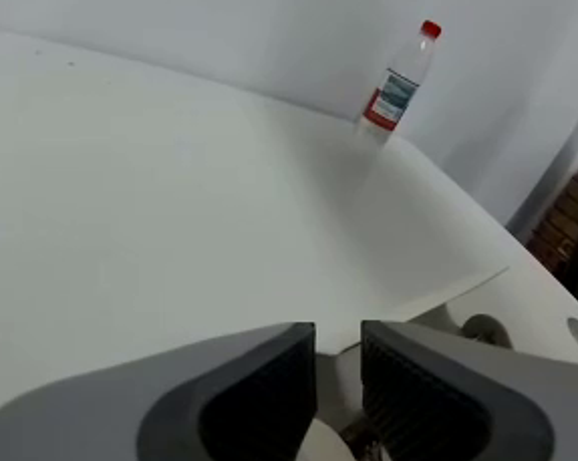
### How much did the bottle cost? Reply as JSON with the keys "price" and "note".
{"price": null, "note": "The photo does not show what the bottle cost."}

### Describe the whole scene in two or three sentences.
A clear plastic bottle with a red cap and a printed label stands near the back of a white surface, close to a pale wall. The two dark fingers of a gripper reach in from the bottom of the view. A brown, patterned area is partly visible at the right edge.

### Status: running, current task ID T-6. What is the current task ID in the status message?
The current task ID is T-6.

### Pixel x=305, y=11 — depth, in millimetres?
397 mm

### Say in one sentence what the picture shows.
The picture shows a gripper's view over a white surface with a labelled plastic bottle standing near the wall.

